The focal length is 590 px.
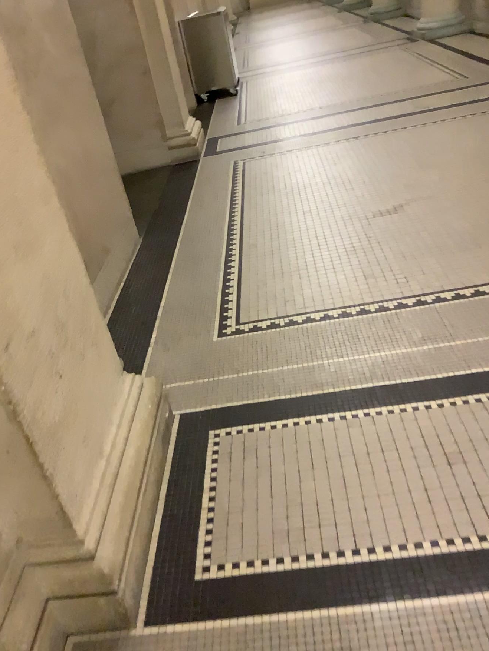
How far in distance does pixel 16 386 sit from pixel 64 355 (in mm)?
263

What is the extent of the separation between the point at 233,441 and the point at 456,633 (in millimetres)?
902

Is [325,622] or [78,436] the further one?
[78,436]

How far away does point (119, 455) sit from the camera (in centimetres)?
170

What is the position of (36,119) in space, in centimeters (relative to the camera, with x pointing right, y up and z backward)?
(-88, 87, -246)

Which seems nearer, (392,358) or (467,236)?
(392,358)

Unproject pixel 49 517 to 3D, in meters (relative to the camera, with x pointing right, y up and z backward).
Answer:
(-0.47, -0.46, -1.42)

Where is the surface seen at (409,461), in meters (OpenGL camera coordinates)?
(0.49, -0.41, -1.77)

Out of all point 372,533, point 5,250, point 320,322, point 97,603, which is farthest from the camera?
point 320,322

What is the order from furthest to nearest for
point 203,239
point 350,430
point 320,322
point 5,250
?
point 203,239 > point 320,322 > point 350,430 > point 5,250

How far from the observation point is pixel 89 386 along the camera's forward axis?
166 centimetres

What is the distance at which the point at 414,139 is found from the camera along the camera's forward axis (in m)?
4.63

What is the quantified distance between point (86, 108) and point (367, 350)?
6.75 feet

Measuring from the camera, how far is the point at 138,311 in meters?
2.96

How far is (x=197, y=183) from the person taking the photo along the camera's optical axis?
4.65m

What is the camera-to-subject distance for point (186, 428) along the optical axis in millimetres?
2111

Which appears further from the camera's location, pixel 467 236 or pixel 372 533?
pixel 467 236

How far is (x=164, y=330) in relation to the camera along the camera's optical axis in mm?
2742

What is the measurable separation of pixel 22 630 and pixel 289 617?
606 millimetres

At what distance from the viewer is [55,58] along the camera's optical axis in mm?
2791

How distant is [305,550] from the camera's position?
157 centimetres

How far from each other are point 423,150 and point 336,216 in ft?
4.17

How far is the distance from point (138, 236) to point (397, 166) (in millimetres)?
1864
